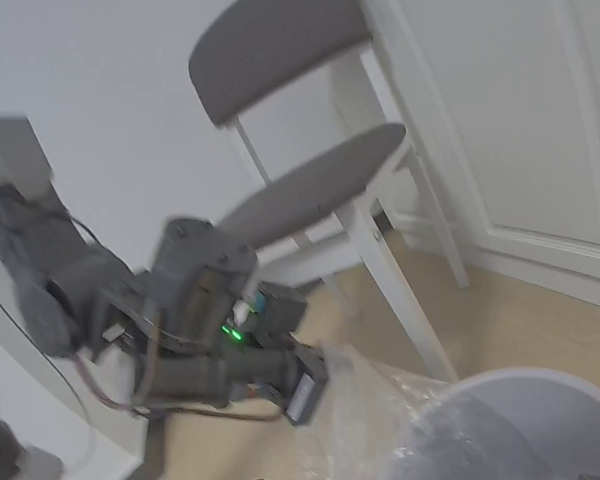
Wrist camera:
- From this vantage point, how far off is the point at (x=278, y=165)?
- The distance between the lens and the point at (x=278, y=165) is 119.2 centimeters.
- Can you measure the point at (x=166, y=436) to the point at (x=207, y=152)?
- Taking depth into account, the point at (x=166, y=436) and the point at (x=207, y=152) are 94.4 centimeters apart.
- Based on this photo, what's the distance between the point at (x=485, y=124) and the point at (x=455, y=403)?
- Between the point at (x=485, y=124) and the point at (x=455, y=403), the distance is 45.2 centimeters.
- camera to the point at (x=212, y=213) distance pls
- The z-distance from the camera to the point at (x=212, y=213) is 111.5 centimeters.
- The point at (x=207, y=152) nearer to the lens than the point at (x=457, y=126)?
- no
- please estimate depth for the point at (x=485, y=124)
- The point at (x=485, y=124) sits 49.3 centimeters from the camera.
- How far is the point at (x=212, y=213) located from the point at (x=278, y=165)?
- The distance of the point at (x=212, y=213) from the point at (x=278, y=165) is about 27.1 centimeters.
